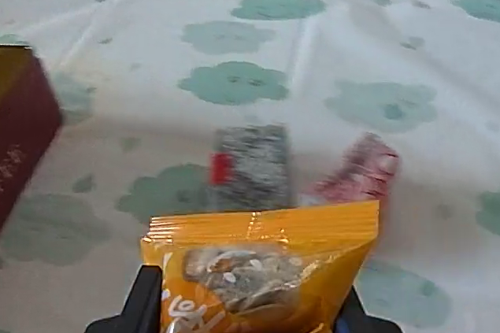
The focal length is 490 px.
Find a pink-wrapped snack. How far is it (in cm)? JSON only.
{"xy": [369, 164], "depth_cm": 20.2}
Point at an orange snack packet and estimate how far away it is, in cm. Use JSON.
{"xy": [256, 288], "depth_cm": 9.7}
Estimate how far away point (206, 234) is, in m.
0.11
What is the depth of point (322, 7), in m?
0.35
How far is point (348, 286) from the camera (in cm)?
10.1
